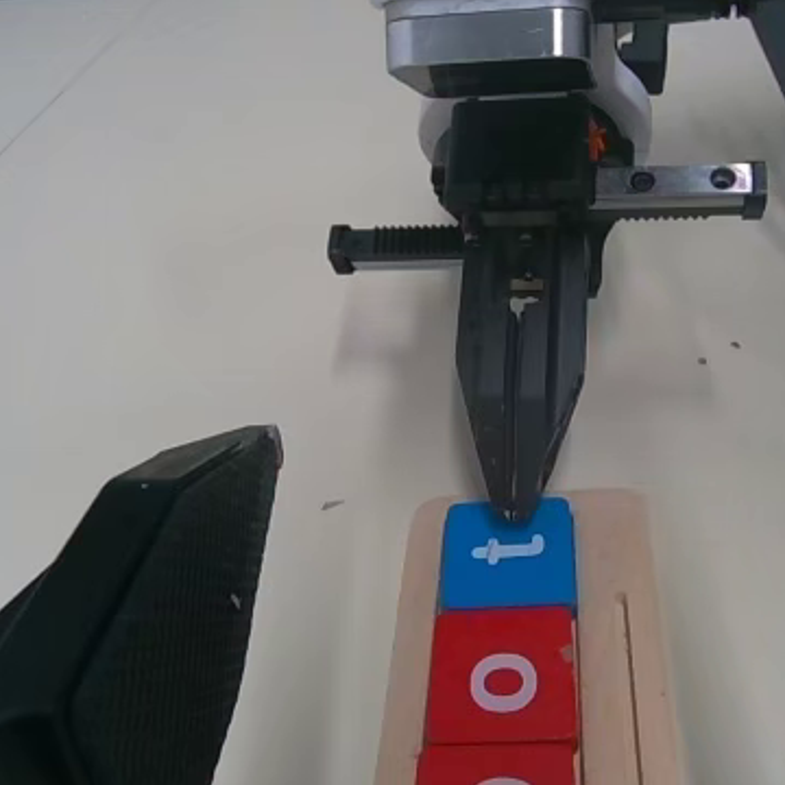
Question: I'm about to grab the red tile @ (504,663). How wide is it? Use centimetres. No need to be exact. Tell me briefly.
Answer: Edge to edge, the red tile @ (504,663) spans 3 cm.

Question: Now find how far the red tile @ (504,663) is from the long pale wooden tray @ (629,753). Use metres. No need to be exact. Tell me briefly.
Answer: The distance from the long pale wooden tray @ (629,753) to the red tile @ (504,663) is 0.03 m.

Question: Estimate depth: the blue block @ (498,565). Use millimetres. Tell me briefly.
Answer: From where the picture was taken, the blue block @ (498,565) is about 198 mm away.

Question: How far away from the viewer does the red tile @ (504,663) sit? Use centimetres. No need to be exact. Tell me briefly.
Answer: The red tile @ (504,663) lies at roughly 18 cm from the camera.

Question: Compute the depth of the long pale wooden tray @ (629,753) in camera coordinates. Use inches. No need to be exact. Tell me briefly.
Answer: The long pale wooden tray @ (629,753) appears at a camera distance of 7 in.

